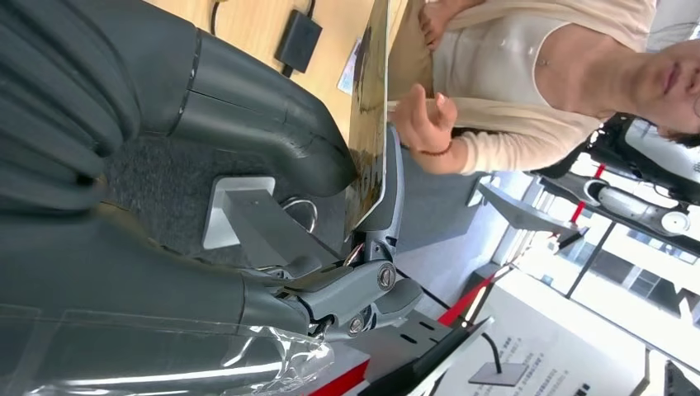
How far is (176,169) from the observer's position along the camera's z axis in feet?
4.18

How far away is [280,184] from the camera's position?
66.57 inches

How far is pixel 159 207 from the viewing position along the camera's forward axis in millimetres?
1290

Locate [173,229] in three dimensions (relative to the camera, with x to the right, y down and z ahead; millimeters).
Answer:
(-680, 105, 1376)

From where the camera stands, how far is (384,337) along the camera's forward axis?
3.193 feet

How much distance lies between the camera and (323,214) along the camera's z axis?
81.15 inches

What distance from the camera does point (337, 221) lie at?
7.201 ft

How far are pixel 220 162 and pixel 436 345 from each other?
1024mm

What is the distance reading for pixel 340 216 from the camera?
220.1cm

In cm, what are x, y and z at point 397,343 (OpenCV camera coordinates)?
(13.1, 38.0, 95.6)

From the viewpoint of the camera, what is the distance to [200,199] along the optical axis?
1.41 m

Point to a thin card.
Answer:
(370, 108)
